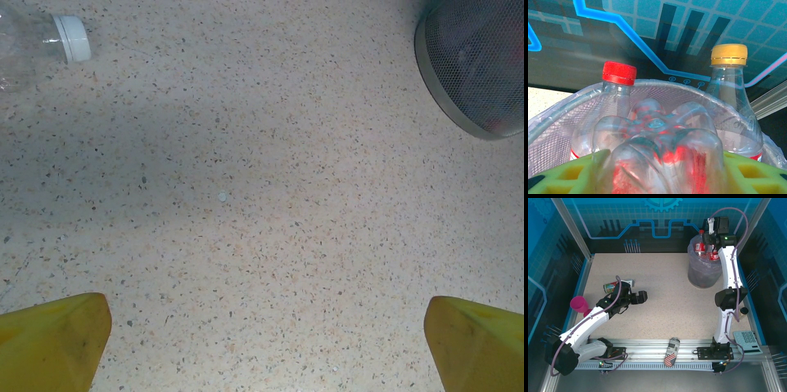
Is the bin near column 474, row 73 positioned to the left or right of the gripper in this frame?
right
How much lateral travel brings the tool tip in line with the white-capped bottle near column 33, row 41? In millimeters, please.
181mm to the left
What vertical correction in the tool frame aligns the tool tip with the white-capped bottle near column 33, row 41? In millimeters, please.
69mm up
